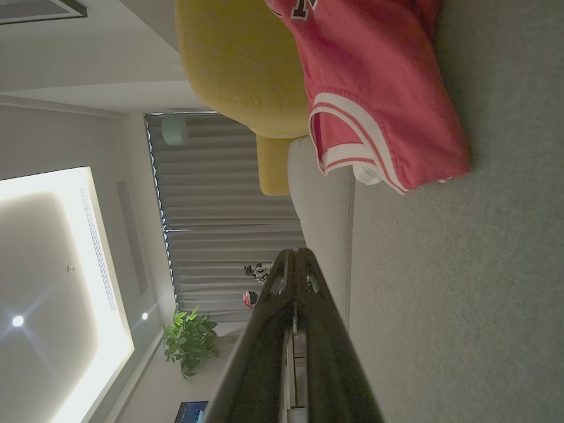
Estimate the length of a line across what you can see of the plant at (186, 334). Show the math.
Physical span ≈ 62.1 cm
Endpoints: (173, 318), (204, 358)
Apparent span = √((204 − 173)² + (358 − 318)²) = 51 px
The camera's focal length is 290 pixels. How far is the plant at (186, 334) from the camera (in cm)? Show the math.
Distance from the camera = focal length × physical span ÷ apparent span = 290 × 62.1 ÷ 51 = 353.1 cm
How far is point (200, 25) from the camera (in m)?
0.492
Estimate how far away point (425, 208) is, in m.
0.216
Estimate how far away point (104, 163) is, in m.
3.214
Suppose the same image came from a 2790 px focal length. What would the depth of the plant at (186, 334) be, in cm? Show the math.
Distance from the camera = focal length × physical span ÷ apparent span = 2790 × 62.1 ÷ 51 = 3397.2 cm
